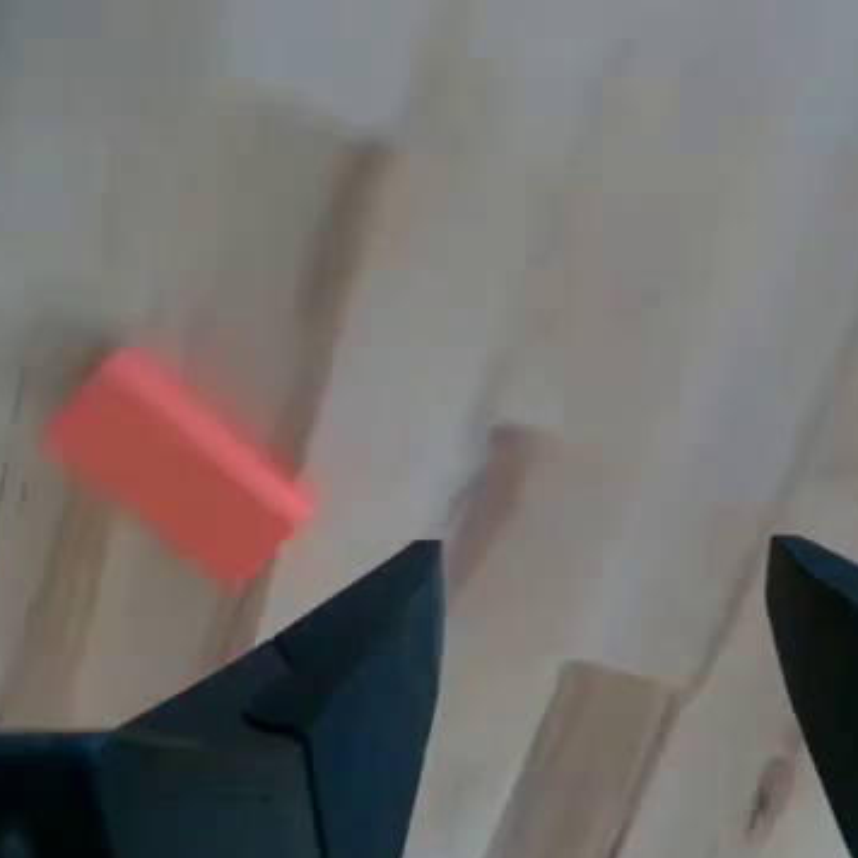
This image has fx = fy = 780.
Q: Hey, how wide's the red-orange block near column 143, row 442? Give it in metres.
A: about 0.030 metres
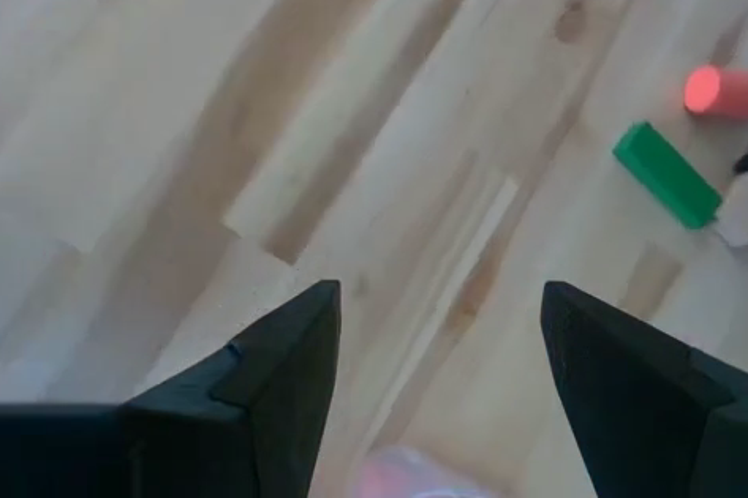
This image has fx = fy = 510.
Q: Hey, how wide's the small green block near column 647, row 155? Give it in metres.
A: about 0.029 metres
